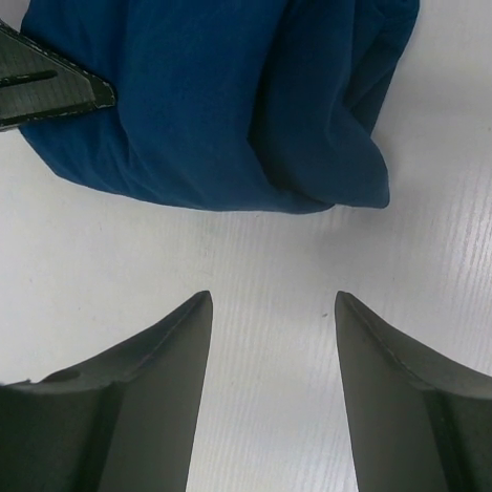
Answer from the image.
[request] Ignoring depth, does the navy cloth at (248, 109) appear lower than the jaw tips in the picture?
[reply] No.
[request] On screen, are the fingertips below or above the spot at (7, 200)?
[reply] In the picture, the fingertips are below the spot at (7, 200).
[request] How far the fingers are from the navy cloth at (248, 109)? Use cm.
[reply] Around 8.6 cm, I'd say.
